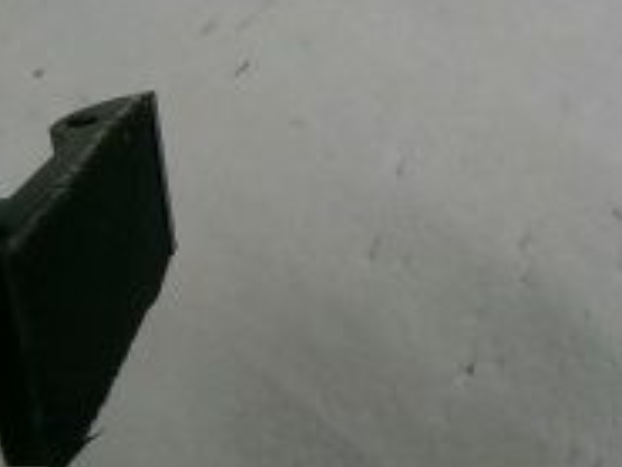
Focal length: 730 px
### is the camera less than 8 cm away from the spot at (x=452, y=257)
no

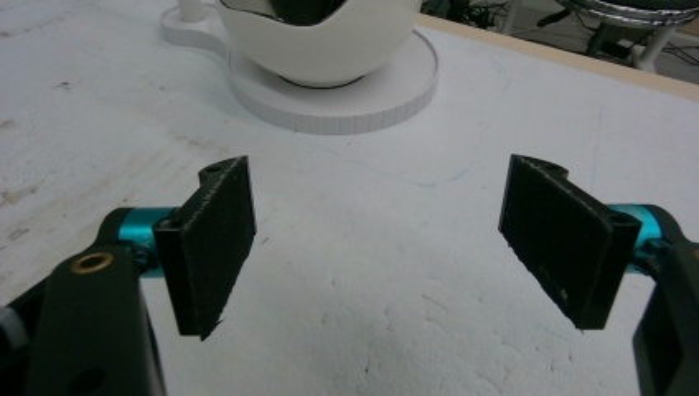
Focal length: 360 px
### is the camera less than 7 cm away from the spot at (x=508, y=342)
no

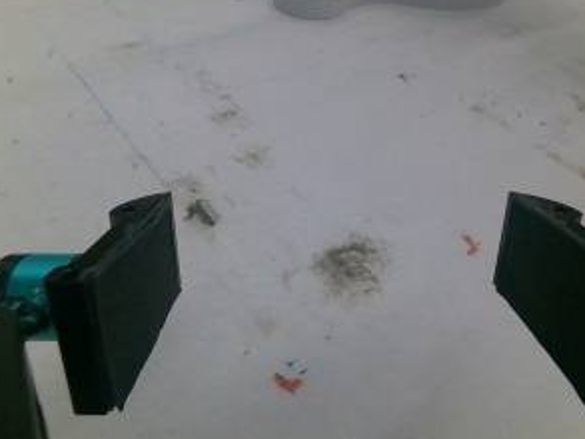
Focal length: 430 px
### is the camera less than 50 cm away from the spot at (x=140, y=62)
yes

